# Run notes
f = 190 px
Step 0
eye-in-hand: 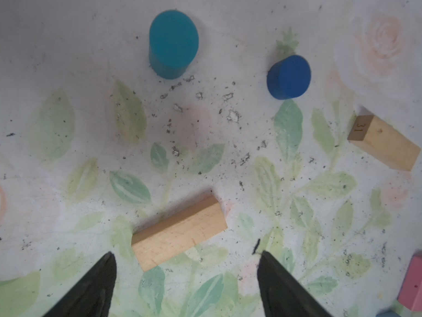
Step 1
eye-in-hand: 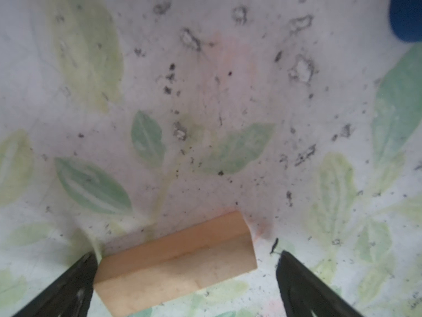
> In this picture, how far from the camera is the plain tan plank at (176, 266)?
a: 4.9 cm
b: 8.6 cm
b
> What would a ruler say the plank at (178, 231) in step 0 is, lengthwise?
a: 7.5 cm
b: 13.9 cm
a
